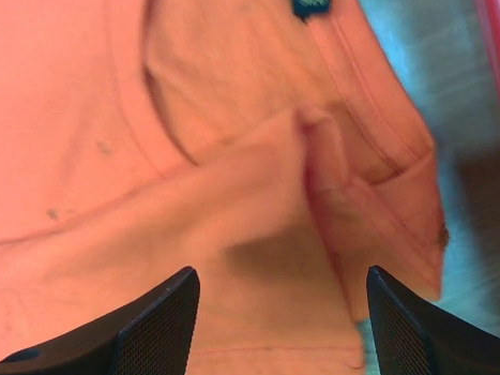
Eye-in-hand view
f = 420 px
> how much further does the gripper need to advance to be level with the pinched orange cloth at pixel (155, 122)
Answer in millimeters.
73 mm
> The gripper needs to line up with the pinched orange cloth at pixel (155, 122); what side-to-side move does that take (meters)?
0.056 m left
